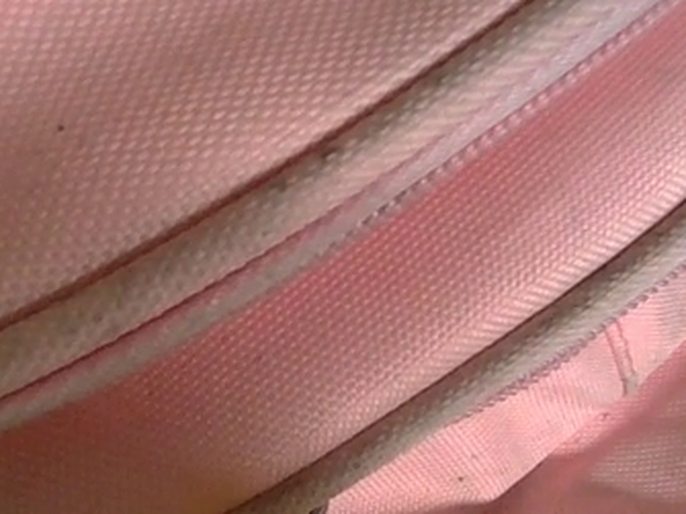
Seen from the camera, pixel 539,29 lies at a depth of 0.08 m.
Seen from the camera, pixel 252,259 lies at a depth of 0.07 m.
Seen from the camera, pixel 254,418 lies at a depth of 0.08 m.
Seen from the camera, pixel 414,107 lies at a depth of 0.08 m.
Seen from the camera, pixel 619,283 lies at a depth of 0.09 m.
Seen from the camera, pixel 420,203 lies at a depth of 0.09 m.
